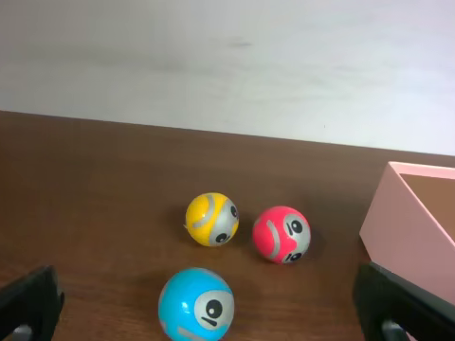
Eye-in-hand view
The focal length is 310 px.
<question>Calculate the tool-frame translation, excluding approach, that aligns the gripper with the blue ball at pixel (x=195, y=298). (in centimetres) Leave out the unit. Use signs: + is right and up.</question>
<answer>(-1.0, -10.8)</answer>
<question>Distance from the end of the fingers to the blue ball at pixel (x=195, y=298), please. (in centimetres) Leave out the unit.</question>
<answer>13.9</answer>
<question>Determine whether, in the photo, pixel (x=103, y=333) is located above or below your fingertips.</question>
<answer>below</answer>
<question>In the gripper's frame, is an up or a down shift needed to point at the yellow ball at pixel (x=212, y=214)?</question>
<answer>down</answer>
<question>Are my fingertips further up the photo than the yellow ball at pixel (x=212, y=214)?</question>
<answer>no</answer>
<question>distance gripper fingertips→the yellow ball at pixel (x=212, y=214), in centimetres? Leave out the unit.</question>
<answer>22.6</answer>
